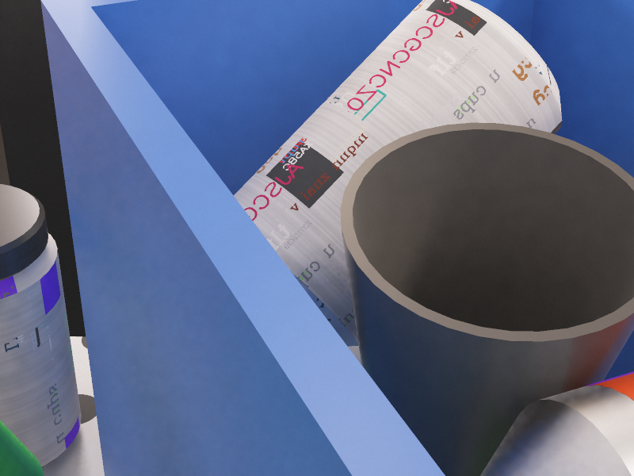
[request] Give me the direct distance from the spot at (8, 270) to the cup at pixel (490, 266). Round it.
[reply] 0.21 m
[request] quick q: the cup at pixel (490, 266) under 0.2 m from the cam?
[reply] no
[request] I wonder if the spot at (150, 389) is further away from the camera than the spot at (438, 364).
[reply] yes
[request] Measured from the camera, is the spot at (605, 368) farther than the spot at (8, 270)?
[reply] no
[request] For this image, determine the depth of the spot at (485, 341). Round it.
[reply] 0.25 m
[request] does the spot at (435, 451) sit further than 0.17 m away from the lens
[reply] yes
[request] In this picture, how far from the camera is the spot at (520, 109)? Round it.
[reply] 0.35 m
